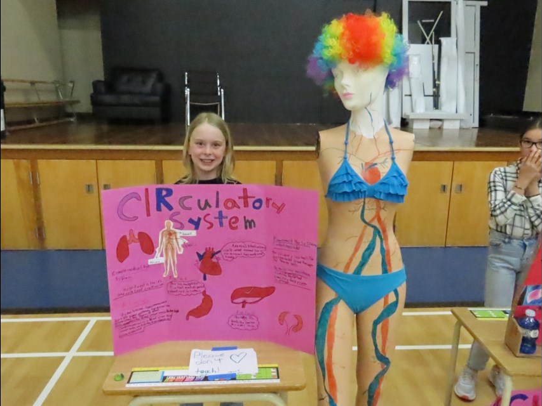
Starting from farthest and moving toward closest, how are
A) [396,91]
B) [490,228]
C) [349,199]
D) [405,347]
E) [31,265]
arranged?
[396,91], [31,265], [405,347], [490,228], [349,199]

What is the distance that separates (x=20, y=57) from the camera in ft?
20.6

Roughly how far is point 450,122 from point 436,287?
3.74 metres

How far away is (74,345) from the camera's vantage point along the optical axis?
260 centimetres

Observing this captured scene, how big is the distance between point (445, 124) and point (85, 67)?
20.0 feet

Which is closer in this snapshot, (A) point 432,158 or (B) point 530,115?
(A) point 432,158

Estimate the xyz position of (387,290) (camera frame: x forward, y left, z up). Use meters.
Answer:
(1.39, -0.35, -0.27)

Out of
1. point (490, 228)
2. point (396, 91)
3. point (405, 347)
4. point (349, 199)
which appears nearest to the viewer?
point (349, 199)

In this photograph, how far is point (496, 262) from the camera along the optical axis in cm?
200

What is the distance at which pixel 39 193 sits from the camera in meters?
3.99

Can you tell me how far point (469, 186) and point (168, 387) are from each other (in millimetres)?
3694

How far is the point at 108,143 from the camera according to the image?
416 centimetres

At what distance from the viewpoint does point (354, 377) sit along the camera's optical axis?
7.56ft

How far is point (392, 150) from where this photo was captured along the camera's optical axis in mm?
1409

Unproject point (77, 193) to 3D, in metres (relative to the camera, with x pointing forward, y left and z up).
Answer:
(4.02, 1.69, 0.08)

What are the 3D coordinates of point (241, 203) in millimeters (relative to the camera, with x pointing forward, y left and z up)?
(1261, 82, -1)

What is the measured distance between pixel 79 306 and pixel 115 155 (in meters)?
1.44

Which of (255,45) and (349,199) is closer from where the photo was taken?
(349,199)

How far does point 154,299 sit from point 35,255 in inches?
126

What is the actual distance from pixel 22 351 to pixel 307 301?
79.0 inches

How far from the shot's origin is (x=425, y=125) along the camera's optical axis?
635 cm

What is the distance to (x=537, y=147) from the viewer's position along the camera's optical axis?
5.90ft
